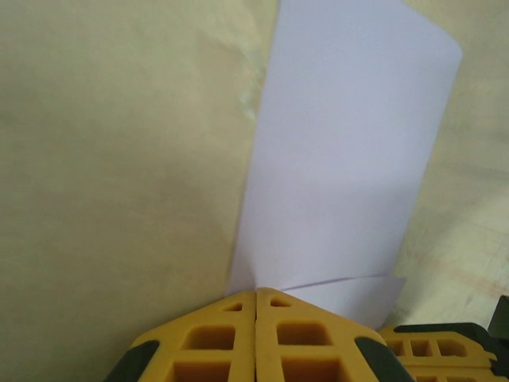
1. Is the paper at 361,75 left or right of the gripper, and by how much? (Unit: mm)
Right by 34 mm.
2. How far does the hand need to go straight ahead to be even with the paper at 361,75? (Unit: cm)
3.5 cm.
